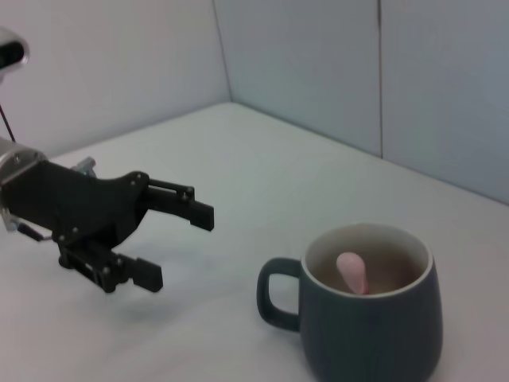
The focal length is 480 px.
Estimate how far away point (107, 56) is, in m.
0.76
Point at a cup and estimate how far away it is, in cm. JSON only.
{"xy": [378, 337], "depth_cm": 27.7}
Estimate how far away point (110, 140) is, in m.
0.80
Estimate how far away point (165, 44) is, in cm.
79.2
